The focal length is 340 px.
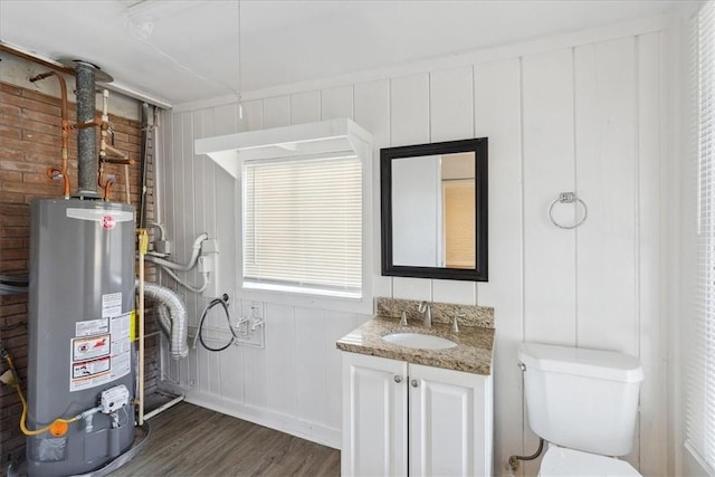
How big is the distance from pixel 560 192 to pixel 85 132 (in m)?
2.74

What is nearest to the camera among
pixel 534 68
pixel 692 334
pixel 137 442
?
pixel 692 334

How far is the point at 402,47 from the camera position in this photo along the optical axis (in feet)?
6.16

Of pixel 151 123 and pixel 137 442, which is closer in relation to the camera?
pixel 137 442

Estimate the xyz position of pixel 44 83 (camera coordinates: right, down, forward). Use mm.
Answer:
(-1979, -981, 2168)

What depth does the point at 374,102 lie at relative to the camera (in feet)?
7.00

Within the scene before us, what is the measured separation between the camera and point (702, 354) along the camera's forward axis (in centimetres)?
138

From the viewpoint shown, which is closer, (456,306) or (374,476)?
(374,476)

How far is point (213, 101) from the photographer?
262 cm

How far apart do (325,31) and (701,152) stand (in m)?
1.73

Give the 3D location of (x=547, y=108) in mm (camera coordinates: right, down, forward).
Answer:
(979, -666, 1766)

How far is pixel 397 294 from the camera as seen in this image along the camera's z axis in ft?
6.93

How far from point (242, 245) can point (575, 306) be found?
6.99 feet

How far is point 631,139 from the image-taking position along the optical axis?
163 cm

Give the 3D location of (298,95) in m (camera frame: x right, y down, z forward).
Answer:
(-0.40, -0.98, 2.35)

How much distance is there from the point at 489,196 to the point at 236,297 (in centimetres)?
192

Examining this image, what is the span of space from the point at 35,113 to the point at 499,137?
280cm

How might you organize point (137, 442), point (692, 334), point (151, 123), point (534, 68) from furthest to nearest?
point (151, 123), point (137, 442), point (534, 68), point (692, 334)

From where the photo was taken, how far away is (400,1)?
1.51 metres

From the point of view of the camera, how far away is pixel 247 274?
2.55m

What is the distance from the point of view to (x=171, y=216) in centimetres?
284

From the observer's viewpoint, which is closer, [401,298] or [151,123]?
[401,298]

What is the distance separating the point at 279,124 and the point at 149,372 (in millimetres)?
2284
